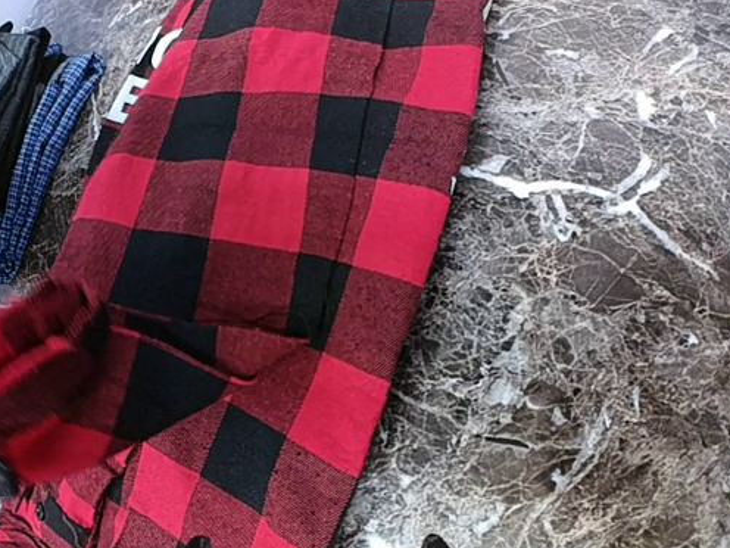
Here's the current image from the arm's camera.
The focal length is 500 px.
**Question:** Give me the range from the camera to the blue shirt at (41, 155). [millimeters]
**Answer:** 347

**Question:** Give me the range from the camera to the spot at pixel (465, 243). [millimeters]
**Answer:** 208

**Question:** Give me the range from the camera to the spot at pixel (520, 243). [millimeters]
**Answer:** 199

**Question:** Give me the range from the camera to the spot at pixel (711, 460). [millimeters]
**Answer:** 147

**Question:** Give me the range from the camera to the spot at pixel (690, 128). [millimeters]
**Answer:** 180

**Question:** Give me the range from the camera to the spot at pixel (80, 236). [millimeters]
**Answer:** 202

